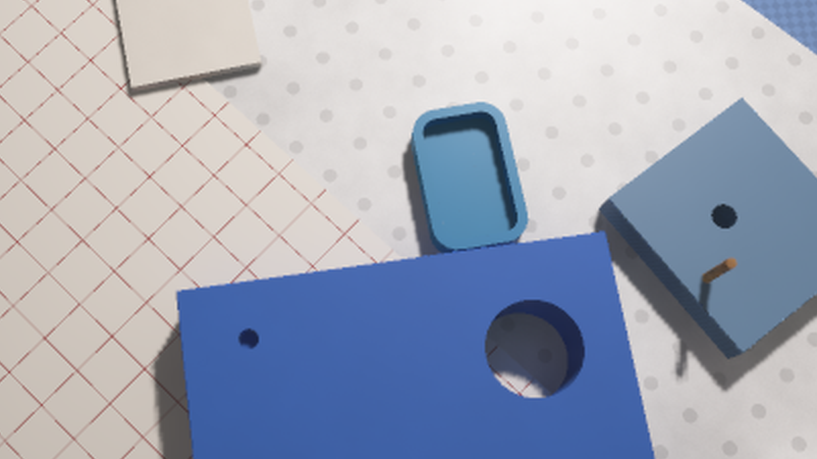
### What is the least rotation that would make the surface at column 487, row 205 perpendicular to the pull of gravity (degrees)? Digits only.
0

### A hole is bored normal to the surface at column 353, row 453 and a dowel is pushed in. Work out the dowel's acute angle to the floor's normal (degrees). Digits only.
0

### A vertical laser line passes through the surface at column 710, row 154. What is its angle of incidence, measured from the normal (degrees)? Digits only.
0

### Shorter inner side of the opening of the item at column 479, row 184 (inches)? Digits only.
1.5

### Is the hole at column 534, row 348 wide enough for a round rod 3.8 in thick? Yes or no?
No

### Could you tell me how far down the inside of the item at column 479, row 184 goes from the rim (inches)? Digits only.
0.3

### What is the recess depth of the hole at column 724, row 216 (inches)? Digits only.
0.5

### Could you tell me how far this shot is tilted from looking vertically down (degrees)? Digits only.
18

